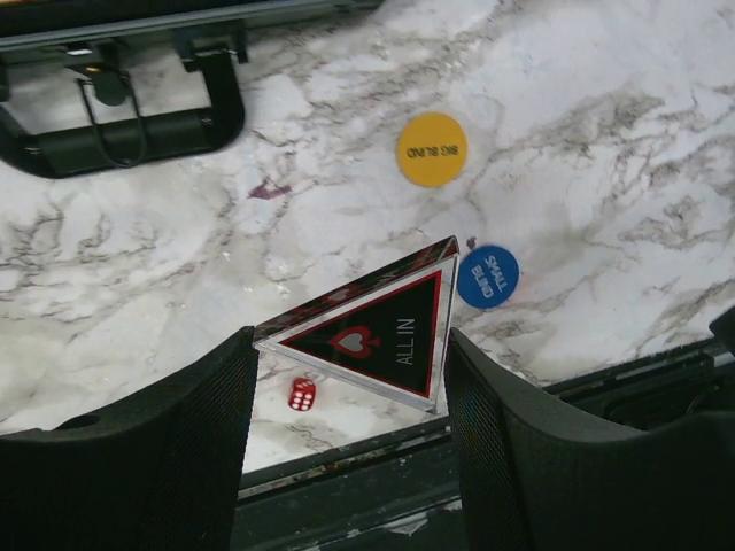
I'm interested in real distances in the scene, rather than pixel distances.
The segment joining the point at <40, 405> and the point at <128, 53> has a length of 242 millimeters.
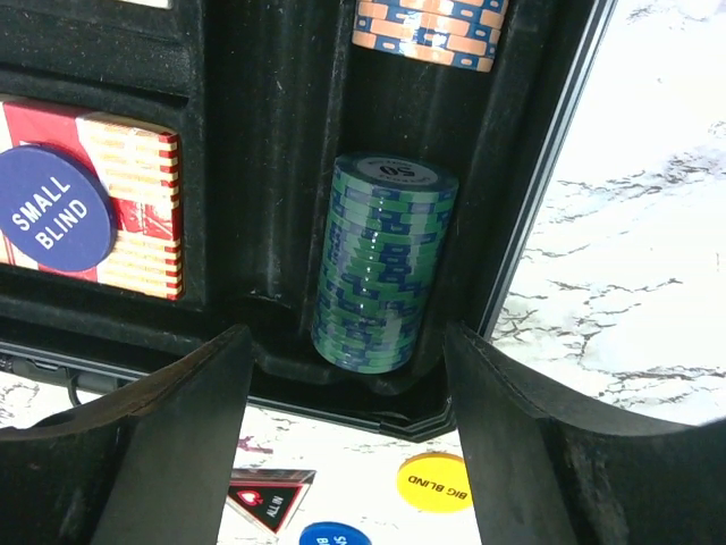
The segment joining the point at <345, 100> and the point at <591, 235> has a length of 109 millimeters.
